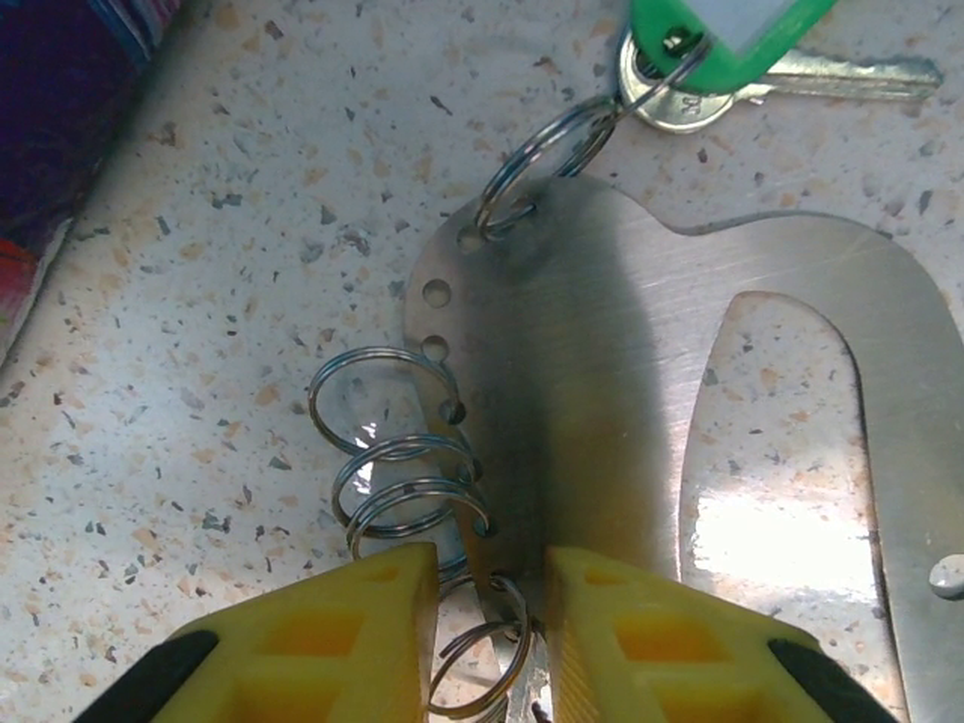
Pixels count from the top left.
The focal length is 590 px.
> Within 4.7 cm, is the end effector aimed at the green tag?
nope
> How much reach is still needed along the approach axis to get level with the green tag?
Roughly 2.3 cm ahead of the tips.
